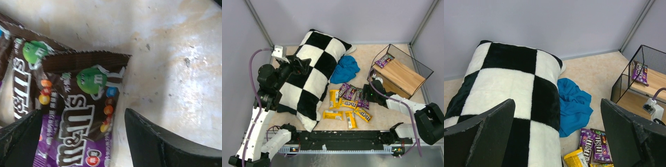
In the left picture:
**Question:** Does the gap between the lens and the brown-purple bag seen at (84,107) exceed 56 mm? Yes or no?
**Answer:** yes

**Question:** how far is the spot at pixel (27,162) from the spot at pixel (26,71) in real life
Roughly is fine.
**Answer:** 7 cm

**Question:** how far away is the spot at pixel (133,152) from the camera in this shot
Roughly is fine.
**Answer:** 13 cm

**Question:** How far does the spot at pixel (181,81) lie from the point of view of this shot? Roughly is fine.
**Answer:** 14 cm

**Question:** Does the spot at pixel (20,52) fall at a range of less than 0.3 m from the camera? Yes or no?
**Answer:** yes

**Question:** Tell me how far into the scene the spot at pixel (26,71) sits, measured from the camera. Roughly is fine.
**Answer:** 13 cm

